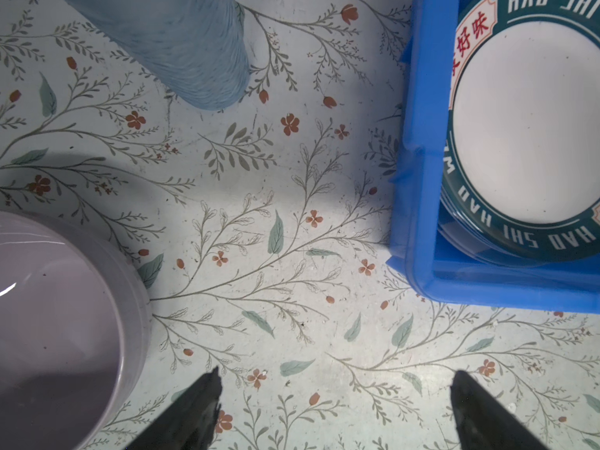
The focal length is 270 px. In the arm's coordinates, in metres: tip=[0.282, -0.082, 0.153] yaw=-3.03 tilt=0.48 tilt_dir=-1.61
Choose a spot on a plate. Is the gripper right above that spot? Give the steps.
Plate: at (566, 107)
Where the gripper would land: (317, 298)
Gap right in the image ≈ 0.199 m
Gap up in the image ≈ 0.148 m
Image right, in the arm's axes = (cos(yaw), sin(yaw)) = (cos(-3.03), sin(-3.03)) = (-0.994, -0.111)
Image up, in the arm's axes = (-sin(yaw), cos(yaw)) = (0.111, -0.994)
Move = gap right × image right + gap up × image up = 0.199 × (-0.994, -0.111) + 0.148 × (0.111, -0.994) = (-0.181, -0.169) m
New position = tip + move = (0.282, -0.082) + (-0.181, -0.169) = (0.101, -0.251) m
Length of the move = √((-0.181)² + (-0.169)²) = 0.248 m
Lined up (within 0.02 m)? 0.248 ≥ 0.02, so no
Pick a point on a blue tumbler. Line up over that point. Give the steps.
Blue tumbler: at (181, 36)
Where the gripper would land: (317, 298)
Gap right in the image ≈ -0.072 m
Gap up in the image ≈ 0.148 m
Image right, in the arm's axes = (cos(yaw), sin(yaw)) = (cos(-3.03), sin(-3.03)) = (-0.994, -0.111)
Image up, in the arm's axes = (-sin(yaw), cos(yaw)) = (0.111, -0.994)
Move = gap right × image right + gap up × image up = -0.072 × (-0.994, -0.111) + 0.148 × (0.111, -0.994) = (0.088, -0.139) m
New position = tip + move = (0.282, -0.082) + (0.088, -0.139) = (0.370, -0.221) m
Length of the move = √(0.088² + (-0.139)²) = 0.165 m
Lined up before moving (within 0.02 m)? 0.165 ≥ 0.02, so no
